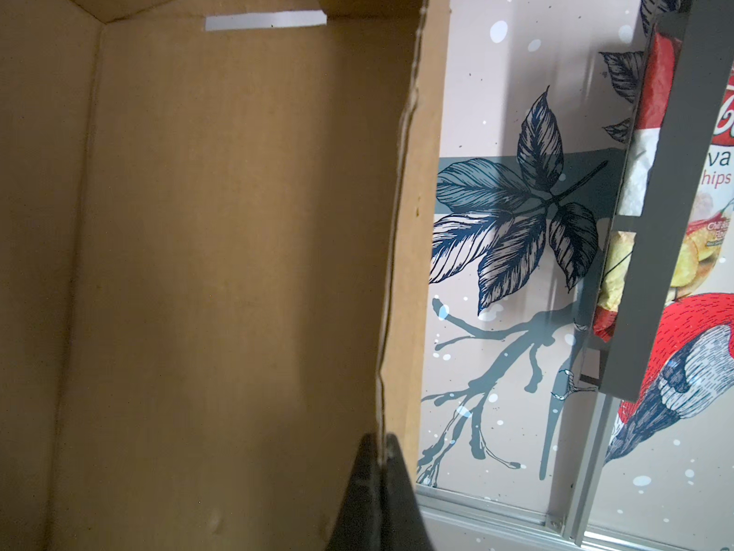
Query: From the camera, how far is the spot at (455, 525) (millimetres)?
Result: 639 millimetres
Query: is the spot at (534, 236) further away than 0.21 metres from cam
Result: Yes
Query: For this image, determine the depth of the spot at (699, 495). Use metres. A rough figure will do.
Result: 0.52 metres
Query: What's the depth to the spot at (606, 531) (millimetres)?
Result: 587 millimetres
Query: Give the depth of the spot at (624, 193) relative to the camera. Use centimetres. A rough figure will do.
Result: 30 centimetres
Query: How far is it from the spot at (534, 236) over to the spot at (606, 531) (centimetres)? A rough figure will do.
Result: 56 centimetres
